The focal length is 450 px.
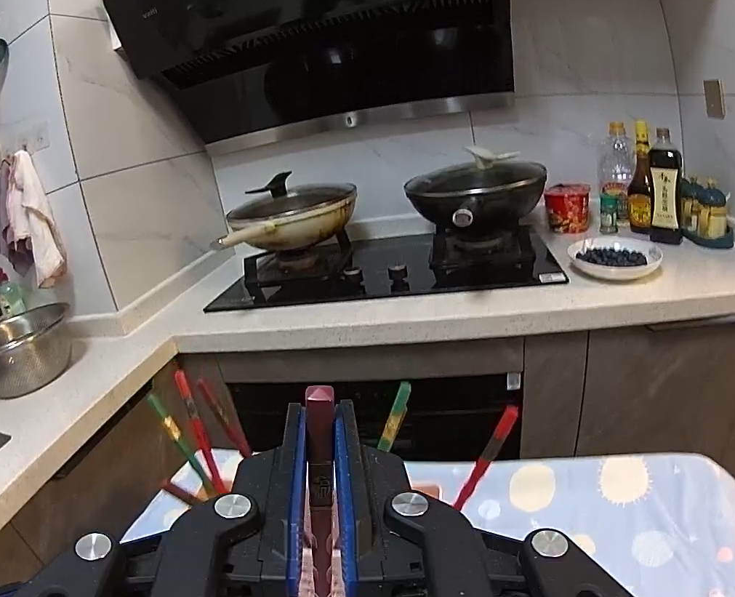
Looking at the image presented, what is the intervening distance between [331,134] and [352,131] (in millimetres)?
60

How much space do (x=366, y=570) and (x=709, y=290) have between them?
2.846ft

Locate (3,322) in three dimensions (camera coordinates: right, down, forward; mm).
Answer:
(-813, 51, 773)

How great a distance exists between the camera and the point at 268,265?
3.558 ft

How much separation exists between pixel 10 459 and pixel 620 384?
40.91 inches

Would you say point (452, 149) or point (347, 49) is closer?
point (347, 49)

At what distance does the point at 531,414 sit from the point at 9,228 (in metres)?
1.182

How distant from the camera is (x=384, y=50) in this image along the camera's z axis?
0.984m

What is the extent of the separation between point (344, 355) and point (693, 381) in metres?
0.696

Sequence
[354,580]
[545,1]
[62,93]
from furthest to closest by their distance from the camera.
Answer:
[545,1] > [62,93] > [354,580]

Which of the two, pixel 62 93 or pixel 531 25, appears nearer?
pixel 62 93

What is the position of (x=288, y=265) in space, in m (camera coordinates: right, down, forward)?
(-0.188, -0.078, 1.065)

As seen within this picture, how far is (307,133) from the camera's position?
1.196 metres

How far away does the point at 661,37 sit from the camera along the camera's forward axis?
933 mm

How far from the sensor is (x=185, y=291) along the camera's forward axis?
112.0cm

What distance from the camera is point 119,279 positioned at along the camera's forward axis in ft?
2.920

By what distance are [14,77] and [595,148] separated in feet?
4.912

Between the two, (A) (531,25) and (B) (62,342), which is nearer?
(B) (62,342)

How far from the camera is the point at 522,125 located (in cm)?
112.8

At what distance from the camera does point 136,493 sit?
0.704 meters

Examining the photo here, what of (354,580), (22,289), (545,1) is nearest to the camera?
(354,580)

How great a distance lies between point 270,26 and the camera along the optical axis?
0.829 meters

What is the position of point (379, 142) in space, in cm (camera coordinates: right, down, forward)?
(3.8, -43.8, 121.6)
